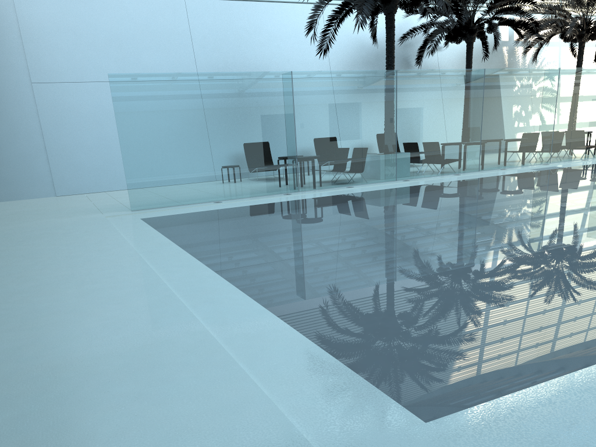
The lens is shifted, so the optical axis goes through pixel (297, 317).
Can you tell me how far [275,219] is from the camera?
879 cm

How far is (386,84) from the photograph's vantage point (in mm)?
12420

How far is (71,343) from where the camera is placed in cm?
364

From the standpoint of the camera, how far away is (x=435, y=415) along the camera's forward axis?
2.51 m

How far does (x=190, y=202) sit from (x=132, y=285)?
21.7ft

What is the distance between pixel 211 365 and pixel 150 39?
16.4 metres

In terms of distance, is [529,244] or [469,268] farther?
[529,244]

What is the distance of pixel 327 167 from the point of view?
12.4 meters

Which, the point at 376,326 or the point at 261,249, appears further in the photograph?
the point at 261,249

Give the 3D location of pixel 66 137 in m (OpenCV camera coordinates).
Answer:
(-6.99, -5.45, 15.33)

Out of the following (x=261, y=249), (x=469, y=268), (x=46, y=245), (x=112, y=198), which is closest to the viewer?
(x=469, y=268)

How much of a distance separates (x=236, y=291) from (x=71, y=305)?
4.80ft

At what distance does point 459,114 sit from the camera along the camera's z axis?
1359cm

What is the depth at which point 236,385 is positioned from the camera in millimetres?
2852

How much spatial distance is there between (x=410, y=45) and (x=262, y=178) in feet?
40.4

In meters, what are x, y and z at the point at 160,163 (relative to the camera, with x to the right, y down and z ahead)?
(-2.91, -3.27, 10.71)

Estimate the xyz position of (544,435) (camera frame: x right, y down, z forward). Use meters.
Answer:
(1.10, 0.52, 2.26)

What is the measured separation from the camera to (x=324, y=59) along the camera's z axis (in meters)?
18.5

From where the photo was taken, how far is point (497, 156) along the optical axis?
14555 millimetres

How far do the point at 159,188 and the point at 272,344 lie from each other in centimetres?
842

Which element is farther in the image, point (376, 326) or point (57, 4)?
point (57, 4)

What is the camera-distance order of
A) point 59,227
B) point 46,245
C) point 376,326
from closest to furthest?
point 376,326 → point 46,245 → point 59,227

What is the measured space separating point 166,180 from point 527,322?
902cm
